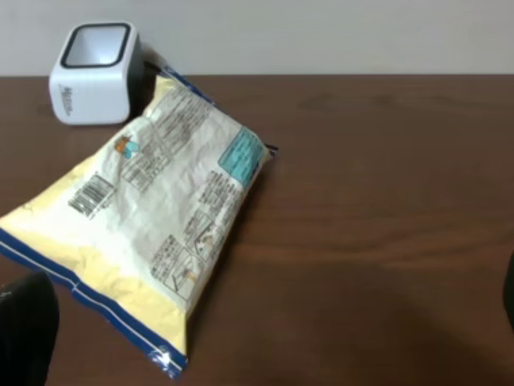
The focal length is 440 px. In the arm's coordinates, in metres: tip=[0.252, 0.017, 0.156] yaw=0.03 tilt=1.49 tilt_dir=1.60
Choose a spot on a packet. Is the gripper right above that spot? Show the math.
Packet: at (125, 229)
Where the gripper would land: below the image
Error right in the image: about -0.087 m
Error up in the image: about 0.134 m
Image right, in the arm's axes = (cos(yaw), sin(yaw)) = (cos(0.03), sin(0.03)) = (1.000, 0.030)
Image up, in the arm's axes = (-sin(yaw), cos(yaw)) = (-0.030, 1.000)
Move = error right * image right + error up * image up = -0.087 * (1.000, 0.030) + 0.134 * (-0.030, 1.000) = (-0.091, 0.131) m
Goal = tip + move = (0.252, 0.017) + (-0.091, 0.131) = (0.161, 0.148) m
Length of the move = sqrt((-0.091)^2 + 0.131^2) = 0.160 m
Lined up (within 0.02 m)? 0.160 >= 0.02, so no
